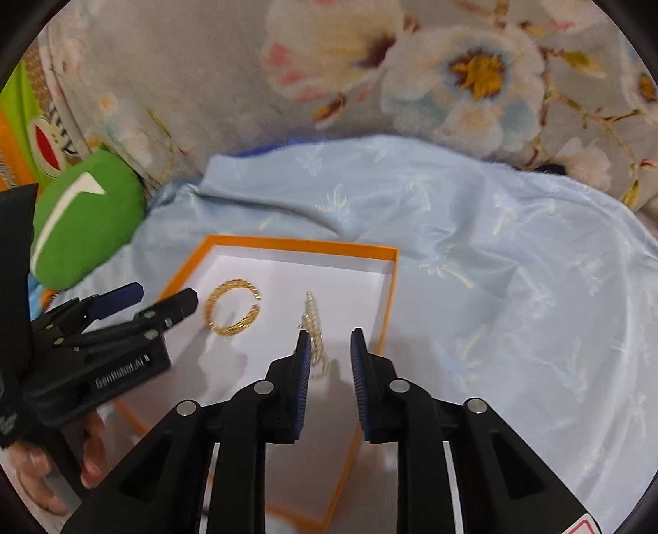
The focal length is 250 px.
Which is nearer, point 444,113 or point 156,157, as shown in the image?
point 444,113

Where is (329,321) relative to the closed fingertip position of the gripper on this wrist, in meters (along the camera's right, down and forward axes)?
(-0.002, 0.000, 0.072)

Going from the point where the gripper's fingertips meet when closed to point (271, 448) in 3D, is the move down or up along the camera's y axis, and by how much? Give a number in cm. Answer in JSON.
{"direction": "down", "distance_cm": 7.7}

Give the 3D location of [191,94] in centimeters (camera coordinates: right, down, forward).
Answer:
(-20.6, -26.9, 26.3)

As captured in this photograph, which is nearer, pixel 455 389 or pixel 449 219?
pixel 455 389

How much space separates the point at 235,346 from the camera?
0.198 metres

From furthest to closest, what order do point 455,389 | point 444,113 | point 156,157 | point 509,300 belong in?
point 156,157, point 444,113, point 509,300, point 455,389

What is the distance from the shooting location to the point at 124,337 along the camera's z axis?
0.286 feet

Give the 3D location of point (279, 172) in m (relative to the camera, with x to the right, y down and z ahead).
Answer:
(-0.066, -0.132, 0.302)

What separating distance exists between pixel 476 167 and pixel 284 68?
256 millimetres

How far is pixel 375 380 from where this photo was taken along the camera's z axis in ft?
0.255

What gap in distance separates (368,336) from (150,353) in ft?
0.479

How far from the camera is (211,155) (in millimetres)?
359

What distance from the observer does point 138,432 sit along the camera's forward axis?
141 millimetres

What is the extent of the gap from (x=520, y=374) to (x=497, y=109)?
0.295 m

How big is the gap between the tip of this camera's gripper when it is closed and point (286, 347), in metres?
0.074

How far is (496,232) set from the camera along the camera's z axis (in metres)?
0.202

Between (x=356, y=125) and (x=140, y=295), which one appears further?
(x=356, y=125)

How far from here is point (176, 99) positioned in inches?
10.50

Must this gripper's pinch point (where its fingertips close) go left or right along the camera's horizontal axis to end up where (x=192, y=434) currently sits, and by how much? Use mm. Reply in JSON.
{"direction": "left", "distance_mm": 39}

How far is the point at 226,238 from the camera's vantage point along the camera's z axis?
0.846 feet

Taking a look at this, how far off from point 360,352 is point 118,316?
310 mm

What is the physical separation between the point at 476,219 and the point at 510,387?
15.5 cm

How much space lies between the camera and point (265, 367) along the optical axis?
182 mm

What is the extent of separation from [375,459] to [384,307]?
11.7 centimetres

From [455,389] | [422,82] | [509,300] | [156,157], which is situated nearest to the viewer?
[455,389]

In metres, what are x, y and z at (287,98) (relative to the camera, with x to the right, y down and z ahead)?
(-0.056, -0.234, 0.272)
